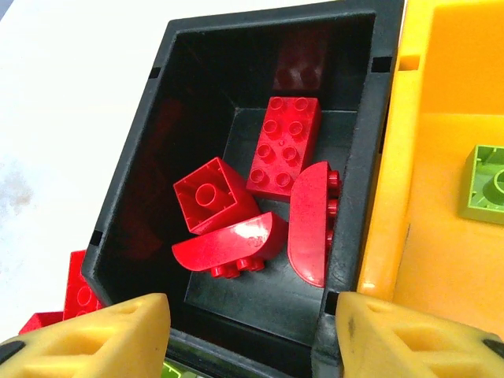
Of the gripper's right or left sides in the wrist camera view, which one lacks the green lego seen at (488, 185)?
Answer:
left
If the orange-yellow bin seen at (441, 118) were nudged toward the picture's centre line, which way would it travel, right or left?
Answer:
left
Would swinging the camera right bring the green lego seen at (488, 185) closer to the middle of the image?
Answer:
yes
